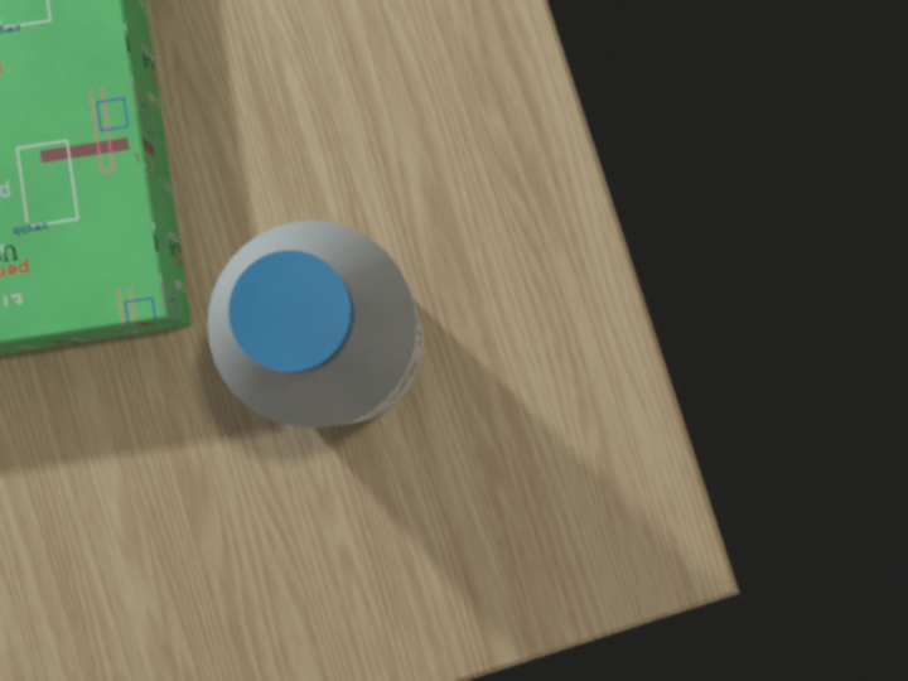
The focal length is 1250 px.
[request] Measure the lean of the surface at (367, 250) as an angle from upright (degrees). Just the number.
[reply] 28
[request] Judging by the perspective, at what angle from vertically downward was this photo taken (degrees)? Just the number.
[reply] 3
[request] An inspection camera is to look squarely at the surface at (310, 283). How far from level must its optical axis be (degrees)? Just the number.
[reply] 90
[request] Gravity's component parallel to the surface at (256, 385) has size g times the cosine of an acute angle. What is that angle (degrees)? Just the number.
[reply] 28
